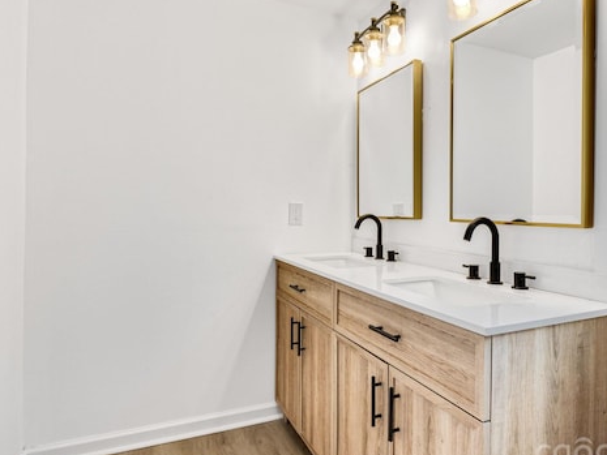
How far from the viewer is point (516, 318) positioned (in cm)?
96

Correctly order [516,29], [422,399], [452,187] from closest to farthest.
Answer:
[422,399] < [516,29] < [452,187]

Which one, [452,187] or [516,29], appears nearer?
[516,29]

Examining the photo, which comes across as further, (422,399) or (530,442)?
(422,399)

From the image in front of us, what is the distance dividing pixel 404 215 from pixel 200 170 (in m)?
1.05

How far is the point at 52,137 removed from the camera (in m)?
2.01

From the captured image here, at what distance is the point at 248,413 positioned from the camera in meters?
2.34

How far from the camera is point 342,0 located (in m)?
2.27

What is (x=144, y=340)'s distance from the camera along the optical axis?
7.15 feet

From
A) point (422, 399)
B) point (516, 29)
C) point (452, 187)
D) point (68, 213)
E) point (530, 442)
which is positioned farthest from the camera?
point (68, 213)

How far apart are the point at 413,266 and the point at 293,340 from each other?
69 centimetres

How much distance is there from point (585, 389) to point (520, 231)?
0.55 m

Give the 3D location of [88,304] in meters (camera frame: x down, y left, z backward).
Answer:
(0.35, 0.97, -2.09)

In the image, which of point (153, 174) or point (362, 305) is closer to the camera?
point (362, 305)

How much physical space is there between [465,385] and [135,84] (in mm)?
1944

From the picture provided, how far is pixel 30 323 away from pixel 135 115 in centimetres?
103

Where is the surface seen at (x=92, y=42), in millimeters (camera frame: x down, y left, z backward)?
(-853, 959, -2050)

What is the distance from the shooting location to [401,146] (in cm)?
205

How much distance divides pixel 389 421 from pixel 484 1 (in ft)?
4.97

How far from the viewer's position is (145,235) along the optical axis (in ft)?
7.09

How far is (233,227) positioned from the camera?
7.52 feet

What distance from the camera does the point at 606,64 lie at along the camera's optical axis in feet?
3.64

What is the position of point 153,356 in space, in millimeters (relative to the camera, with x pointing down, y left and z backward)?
(622, 714, -2194)
